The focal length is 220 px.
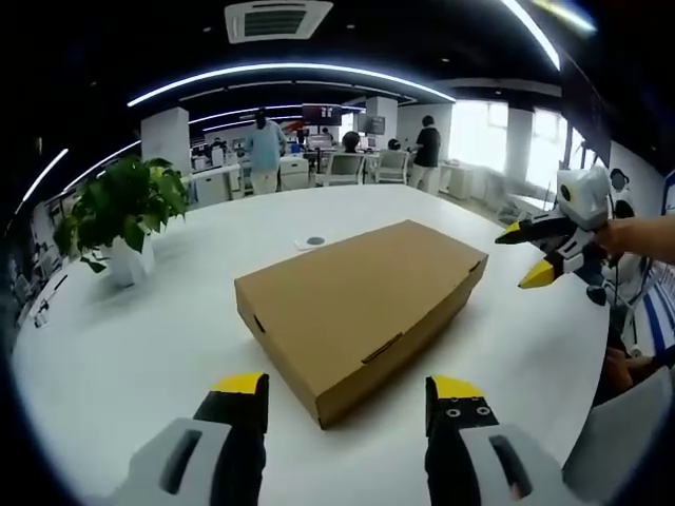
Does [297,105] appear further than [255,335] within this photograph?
Yes

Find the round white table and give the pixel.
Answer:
(137, 348)

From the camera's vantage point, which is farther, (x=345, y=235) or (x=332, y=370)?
(x=345, y=235)

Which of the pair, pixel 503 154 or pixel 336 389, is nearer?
pixel 336 389

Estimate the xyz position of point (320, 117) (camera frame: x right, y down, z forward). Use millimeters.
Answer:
(-390, -2195, 2521)

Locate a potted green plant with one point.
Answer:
[116, 216]

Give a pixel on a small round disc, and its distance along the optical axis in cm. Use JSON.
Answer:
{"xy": [314, 240], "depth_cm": 50.5}

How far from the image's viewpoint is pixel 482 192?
151.86 inches

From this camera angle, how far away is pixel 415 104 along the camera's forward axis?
4.548 m

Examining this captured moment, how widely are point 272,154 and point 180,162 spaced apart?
135.30 inches

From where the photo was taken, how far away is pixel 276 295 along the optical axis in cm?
19.5

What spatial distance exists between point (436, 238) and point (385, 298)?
16.9 centimetres

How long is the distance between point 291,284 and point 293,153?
17.224 ft

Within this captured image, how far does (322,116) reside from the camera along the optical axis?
8.285 ft

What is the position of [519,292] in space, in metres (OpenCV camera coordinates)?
(0.349, 0.036, 0.353)

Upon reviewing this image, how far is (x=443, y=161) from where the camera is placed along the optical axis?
3.893 metres

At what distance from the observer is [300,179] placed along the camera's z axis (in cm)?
276.2

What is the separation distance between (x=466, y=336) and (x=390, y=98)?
6.477 metres

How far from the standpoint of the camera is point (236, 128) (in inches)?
186.96

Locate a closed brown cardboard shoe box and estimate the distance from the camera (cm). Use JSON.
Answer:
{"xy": [359, 306], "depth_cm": 18.8}

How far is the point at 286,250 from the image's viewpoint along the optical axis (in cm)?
46.5
